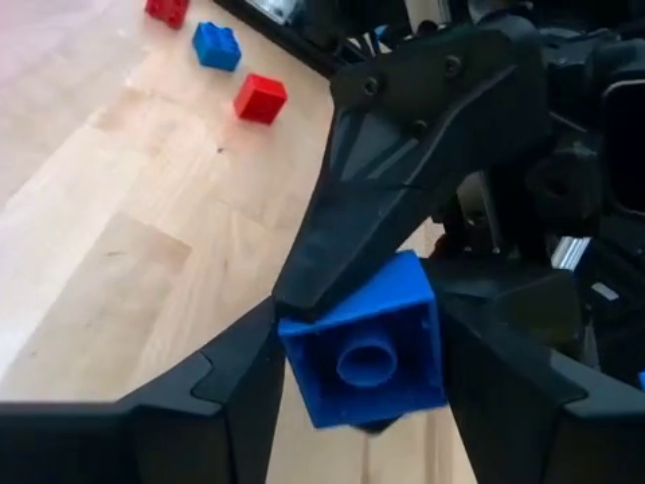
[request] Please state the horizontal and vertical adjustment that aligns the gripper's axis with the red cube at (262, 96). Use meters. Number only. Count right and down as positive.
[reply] [-0.055, -0.050]
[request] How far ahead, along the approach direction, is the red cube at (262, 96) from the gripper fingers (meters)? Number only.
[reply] 0.270
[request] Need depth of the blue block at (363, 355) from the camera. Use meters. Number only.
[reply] 0.095
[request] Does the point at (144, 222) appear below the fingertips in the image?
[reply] no
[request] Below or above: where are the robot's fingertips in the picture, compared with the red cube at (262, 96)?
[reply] below
